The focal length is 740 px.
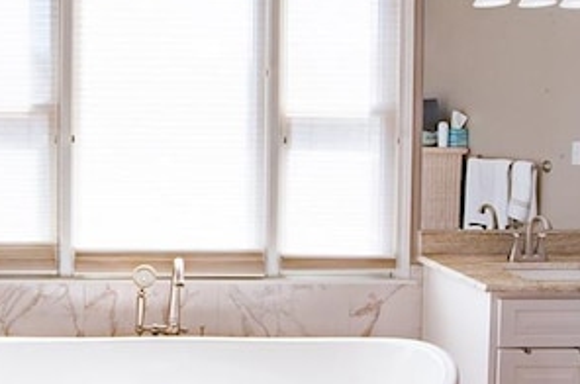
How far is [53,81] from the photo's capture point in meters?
2.78

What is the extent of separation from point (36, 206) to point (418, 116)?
1560 millimetres

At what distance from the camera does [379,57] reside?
3045 millimetres

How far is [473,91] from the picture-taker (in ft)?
10.2

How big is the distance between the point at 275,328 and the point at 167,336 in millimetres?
478

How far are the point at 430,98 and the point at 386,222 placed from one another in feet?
1.71

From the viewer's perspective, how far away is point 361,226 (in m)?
3.11

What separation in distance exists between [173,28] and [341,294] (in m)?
1.25

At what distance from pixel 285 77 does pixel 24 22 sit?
105 cm

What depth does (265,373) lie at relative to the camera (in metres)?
2.70

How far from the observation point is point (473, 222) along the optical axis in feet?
10.4

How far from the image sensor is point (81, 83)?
280cm

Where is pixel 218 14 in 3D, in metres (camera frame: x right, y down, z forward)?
(-0.28, -0.70, 2.88)

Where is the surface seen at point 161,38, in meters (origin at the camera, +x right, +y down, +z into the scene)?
(-0.50, -0.60, 2.84)

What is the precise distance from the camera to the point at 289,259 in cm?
306

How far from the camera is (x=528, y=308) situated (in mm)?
2665

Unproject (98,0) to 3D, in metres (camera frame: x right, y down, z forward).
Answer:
(-0.74, -0.74, 2.78)

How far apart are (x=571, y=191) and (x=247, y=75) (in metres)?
1.38
